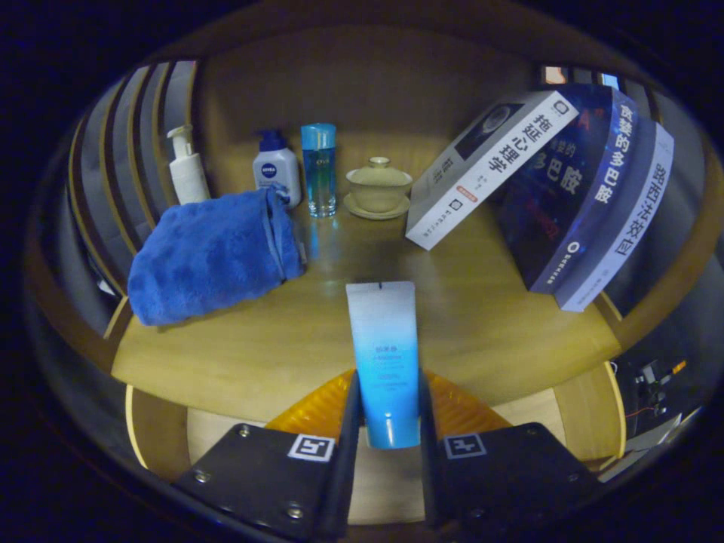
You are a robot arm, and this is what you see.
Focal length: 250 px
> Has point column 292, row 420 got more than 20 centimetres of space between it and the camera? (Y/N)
N
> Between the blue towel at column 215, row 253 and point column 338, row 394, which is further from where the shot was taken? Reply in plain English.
Comparing point column 338, row 394 with the blue towel at column 215, row 253, the object at greater depth is the blue towel at column 215, row 253.
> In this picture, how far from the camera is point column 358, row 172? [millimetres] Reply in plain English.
Relative to the camera, point column 358, row 172 sits at a depth of 297 millimetres.
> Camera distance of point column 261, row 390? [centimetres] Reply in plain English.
Measured from the camera, point column 261, row 390 is 14.7 centimetres away.
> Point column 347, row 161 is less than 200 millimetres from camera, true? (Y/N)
N
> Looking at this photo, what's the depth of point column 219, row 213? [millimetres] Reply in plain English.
The distance between the lens and point column 219, row 213 is 219 millimetres.
